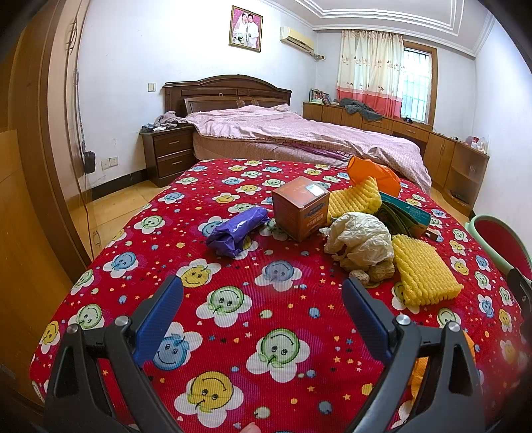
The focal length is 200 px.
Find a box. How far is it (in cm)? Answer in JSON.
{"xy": [300, 202], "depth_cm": 19.2}
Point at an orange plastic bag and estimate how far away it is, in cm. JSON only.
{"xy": [359, 169], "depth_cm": 22.9}
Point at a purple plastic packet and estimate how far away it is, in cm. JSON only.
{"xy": [228, 236], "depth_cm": 18.8}
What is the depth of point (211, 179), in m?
0.37
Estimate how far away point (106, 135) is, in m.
1.33
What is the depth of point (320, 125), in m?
2.01
